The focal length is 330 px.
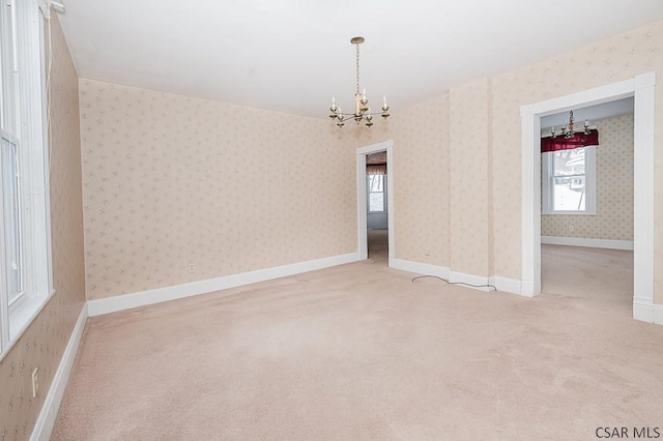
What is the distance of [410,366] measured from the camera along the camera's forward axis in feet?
7.79

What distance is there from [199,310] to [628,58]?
5.06m

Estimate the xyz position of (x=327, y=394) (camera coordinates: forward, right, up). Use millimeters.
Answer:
(2055, -22, -1080)

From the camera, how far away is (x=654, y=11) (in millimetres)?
2770

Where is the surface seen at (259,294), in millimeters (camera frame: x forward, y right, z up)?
(4367, -947, -974)

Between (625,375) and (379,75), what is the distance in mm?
3504

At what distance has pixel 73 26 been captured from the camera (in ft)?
8.92

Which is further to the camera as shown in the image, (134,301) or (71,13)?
(134,301)

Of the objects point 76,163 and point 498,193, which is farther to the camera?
point 498,193

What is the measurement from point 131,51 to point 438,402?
3.87m

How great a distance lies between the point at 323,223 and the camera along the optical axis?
19.6 feet

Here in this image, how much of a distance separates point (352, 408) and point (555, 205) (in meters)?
8.47

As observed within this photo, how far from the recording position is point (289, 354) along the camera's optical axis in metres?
2.61

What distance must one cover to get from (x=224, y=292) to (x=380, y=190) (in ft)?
31.4

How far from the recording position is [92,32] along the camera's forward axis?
9.27 ft

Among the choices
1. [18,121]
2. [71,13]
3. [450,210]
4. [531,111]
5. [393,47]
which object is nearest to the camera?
[18,121]

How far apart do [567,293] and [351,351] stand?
306cm

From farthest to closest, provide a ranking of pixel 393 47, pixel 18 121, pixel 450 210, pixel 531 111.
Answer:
pixel 450 210 > pixel 531 111 > pixel 393 47 > pixel 18 121

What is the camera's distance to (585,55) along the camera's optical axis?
3.39 m

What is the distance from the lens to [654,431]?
167cm

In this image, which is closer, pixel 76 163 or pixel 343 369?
pixel 343 369

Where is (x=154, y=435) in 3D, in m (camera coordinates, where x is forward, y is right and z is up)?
(1.73, -0.92, -1.12)

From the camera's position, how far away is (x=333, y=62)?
353 centimetres
